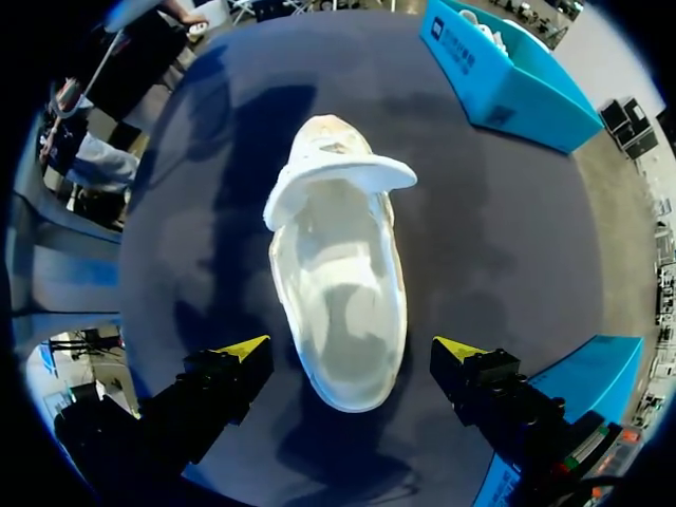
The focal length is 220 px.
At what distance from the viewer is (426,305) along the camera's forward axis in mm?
238

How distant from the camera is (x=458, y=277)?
0.795ft

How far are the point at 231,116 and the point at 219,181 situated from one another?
0.132 metres

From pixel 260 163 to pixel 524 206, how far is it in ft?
1.274

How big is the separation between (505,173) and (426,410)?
35.2 centimetres

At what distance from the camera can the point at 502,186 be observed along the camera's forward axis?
26.1cm

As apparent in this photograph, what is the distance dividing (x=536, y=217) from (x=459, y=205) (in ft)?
0.490

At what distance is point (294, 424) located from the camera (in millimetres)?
215

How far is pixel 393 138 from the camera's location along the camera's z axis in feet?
0.878

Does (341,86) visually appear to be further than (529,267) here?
Yes

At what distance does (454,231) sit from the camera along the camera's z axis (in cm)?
25.0

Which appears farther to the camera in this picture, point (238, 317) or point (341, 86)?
point (341, 86)

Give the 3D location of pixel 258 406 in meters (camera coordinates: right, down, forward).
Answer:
(-0.119, 0.185, 0.218)

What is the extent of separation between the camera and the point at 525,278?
0.242m

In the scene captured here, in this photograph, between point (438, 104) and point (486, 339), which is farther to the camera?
point (438, 104)

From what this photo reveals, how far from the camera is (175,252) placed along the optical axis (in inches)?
9.58

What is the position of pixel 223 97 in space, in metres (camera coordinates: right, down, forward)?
(-0.247, -0.309, 0.286)

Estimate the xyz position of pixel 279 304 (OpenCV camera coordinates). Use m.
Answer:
(-0.082, 0.050, 0.236)

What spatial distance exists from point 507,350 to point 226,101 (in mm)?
607

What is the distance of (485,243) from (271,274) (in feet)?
0.865

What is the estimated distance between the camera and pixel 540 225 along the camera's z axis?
10.00 inches
